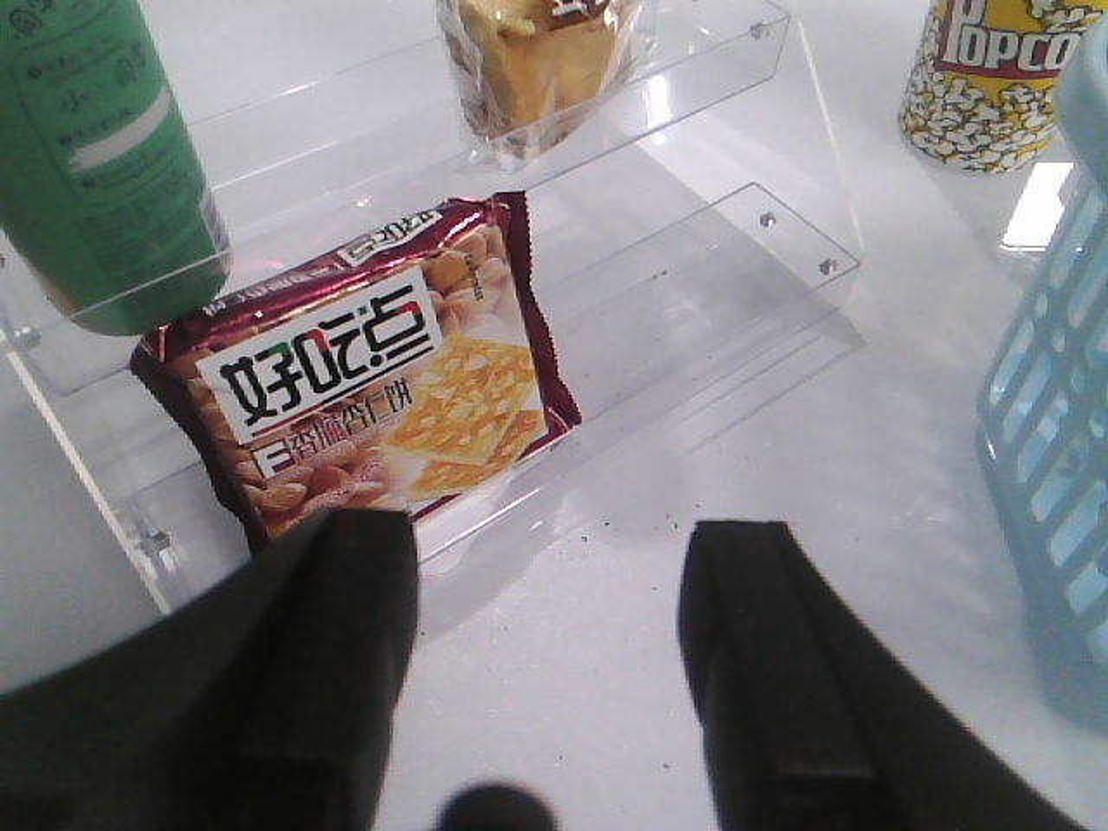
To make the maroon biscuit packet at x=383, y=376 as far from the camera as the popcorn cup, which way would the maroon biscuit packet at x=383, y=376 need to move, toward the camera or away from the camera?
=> away from the camera
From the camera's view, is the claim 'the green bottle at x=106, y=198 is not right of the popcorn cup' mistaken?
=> no
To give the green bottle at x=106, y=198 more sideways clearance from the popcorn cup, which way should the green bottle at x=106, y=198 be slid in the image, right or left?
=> left
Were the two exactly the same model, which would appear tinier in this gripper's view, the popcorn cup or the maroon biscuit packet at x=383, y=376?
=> the popcorn cup
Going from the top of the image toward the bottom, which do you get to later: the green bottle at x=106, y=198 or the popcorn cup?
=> the green bottle
